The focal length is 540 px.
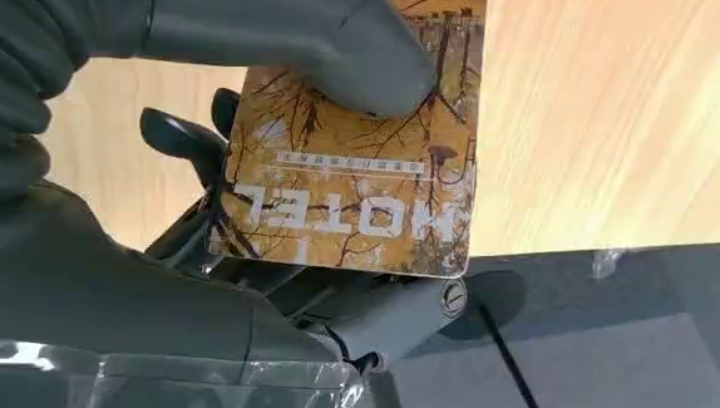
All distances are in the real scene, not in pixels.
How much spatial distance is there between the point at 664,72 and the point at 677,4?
0.037 metres

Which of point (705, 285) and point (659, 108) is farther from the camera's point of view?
point (705, 285)

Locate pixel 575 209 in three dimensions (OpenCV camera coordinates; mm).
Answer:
(130, 3, 316)

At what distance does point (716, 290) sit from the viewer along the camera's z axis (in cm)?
114.8

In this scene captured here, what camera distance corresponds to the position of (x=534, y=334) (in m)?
1.779

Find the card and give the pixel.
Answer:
(355,138)

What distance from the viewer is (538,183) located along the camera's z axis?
296mm

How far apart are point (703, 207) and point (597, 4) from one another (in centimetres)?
19.0

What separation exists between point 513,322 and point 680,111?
4.991ft

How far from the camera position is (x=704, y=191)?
0.334 m

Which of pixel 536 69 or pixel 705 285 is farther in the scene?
pixel 705 285

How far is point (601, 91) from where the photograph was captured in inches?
10.45

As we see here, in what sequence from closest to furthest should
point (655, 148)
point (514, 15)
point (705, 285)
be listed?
point (514, 15)
point (655, 148)
point (705, 285)

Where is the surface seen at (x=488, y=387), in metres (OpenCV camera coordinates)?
(0.452, 0.640, 1.889)

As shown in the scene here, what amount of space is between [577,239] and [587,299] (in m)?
1.563

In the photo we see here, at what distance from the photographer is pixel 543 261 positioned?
1576 mm

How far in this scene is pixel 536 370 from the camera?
1903 millimetres

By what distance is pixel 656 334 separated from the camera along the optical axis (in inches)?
76.97
